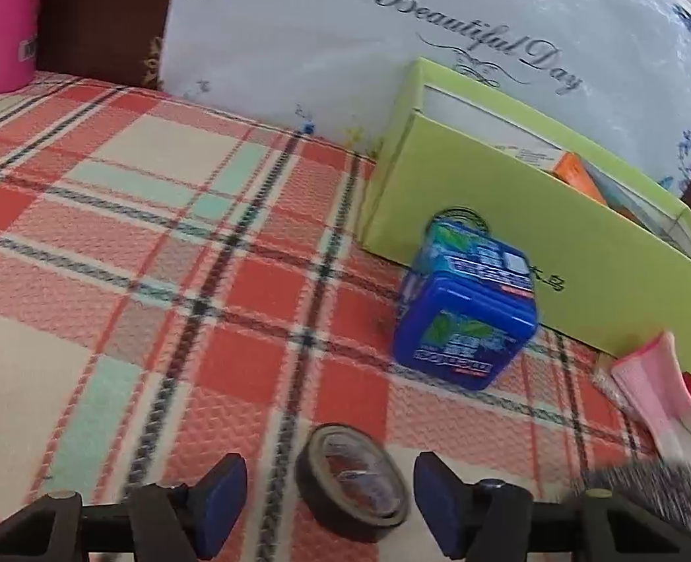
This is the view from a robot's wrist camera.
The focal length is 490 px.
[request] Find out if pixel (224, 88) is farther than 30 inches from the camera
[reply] no
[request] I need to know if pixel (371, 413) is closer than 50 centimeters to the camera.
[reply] yes
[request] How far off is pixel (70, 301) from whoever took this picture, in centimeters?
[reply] 19 centimeters, roughly.
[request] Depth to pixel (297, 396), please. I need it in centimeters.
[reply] About 20 centimeters.
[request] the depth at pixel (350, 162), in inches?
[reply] Its depth is about 14 inches.
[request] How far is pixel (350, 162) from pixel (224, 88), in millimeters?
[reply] I get 127 millimeters.
